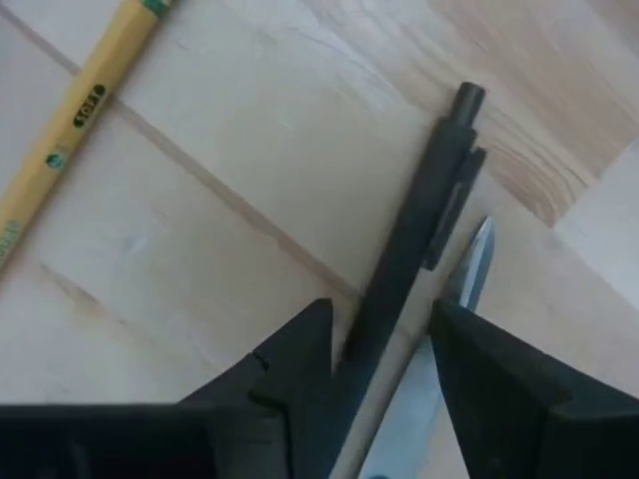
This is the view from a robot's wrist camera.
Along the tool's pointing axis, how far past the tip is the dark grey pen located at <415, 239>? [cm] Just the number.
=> 0.6
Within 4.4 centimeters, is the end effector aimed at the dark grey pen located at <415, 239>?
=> Yep
